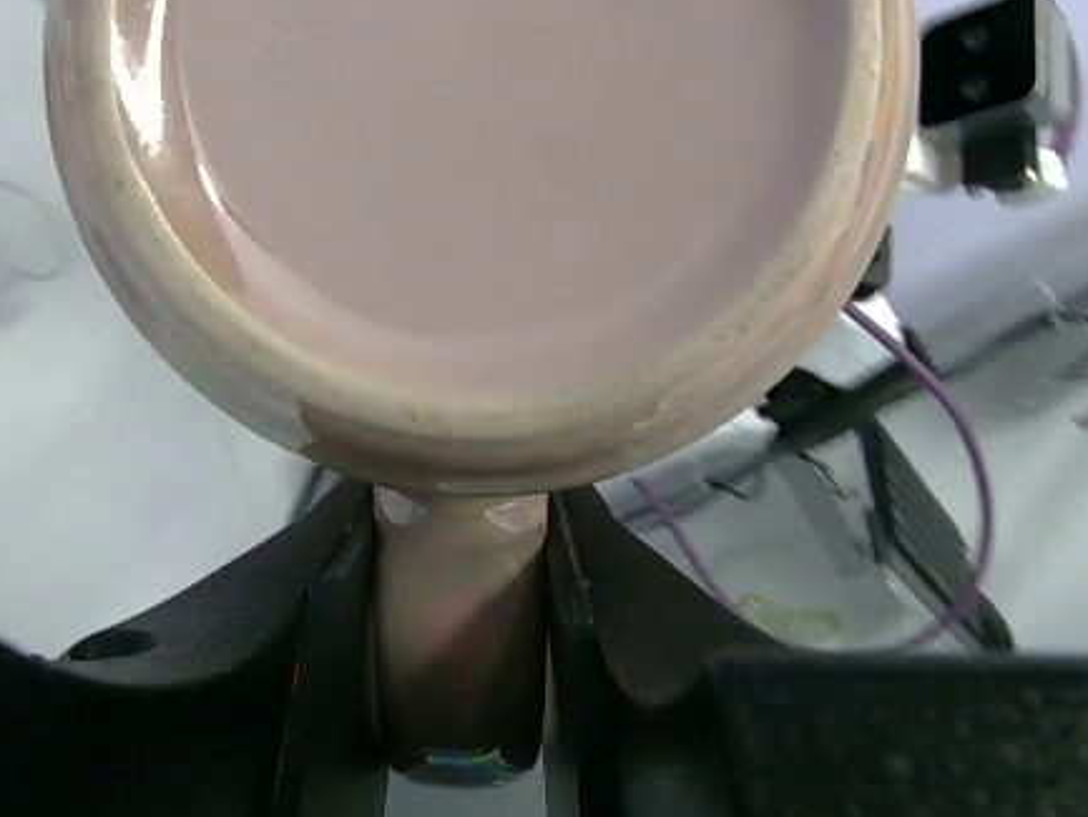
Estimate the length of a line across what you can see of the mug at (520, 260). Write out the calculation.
Real size ≈ 7.1 cm
Edges: (94, 260), (868, 260)
Size in pixels = 868 - 94 = 774 px
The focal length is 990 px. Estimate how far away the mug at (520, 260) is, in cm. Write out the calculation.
Distance = focal length · real size / size in pixels = 990 · 7.1 / 774 = 9.1 cm
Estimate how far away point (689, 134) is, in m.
0.089
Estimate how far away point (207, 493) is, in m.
0.660
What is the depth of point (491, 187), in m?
0.087
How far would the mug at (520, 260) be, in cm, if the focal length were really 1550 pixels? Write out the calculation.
Distance = focal length · real size / size in pixels = 1550 · 7.1 / 774 = 14.2 cm
